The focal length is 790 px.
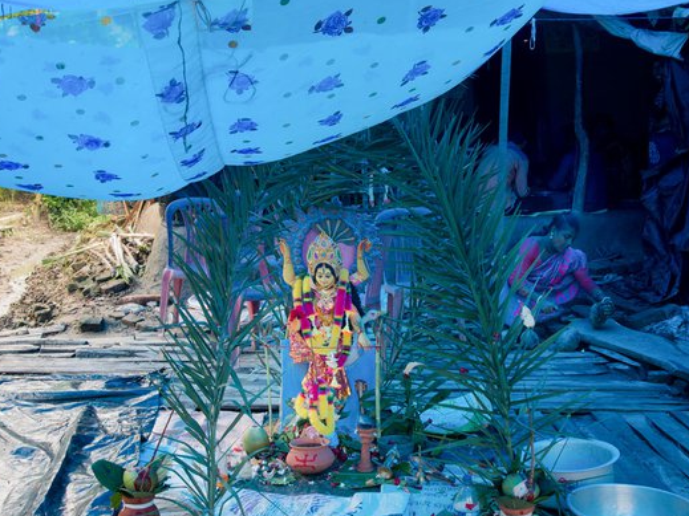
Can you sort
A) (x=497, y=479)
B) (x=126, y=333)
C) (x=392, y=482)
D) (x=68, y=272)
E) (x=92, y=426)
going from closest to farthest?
(x=497, y=479), (x=392, y=482), (x=92, y=426), (x=126, y=333), (x=68, y=272)

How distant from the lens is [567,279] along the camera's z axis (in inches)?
303

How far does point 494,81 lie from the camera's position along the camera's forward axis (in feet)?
34.6

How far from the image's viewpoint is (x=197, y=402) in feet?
12.5

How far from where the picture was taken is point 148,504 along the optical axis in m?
3.96

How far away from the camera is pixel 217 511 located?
4.16 meters

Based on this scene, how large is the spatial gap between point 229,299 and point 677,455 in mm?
3016

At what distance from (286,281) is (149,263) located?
19.5 ft

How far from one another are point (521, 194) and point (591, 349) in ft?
5.87

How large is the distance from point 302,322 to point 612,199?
22.2ft

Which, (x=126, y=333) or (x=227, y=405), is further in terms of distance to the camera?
(x=126, y=333)

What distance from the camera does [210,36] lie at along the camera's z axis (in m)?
2.75

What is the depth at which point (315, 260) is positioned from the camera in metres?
4.62

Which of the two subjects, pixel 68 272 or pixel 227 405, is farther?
pixel 68 272

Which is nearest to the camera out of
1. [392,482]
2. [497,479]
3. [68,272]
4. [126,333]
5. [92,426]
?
[497,479]

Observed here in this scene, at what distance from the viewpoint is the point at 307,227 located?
4762mm

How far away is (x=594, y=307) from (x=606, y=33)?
4313mm

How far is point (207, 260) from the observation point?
3.86m

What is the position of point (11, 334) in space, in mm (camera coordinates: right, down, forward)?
(-3485, 805, 8097)

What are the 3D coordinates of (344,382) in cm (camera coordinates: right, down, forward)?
(0, 76, 476)

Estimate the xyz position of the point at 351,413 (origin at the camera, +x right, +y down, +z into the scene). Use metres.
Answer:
(0.04, 1.03, 5.16)

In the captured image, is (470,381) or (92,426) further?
(92,426)

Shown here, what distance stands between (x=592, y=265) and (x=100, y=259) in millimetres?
6355
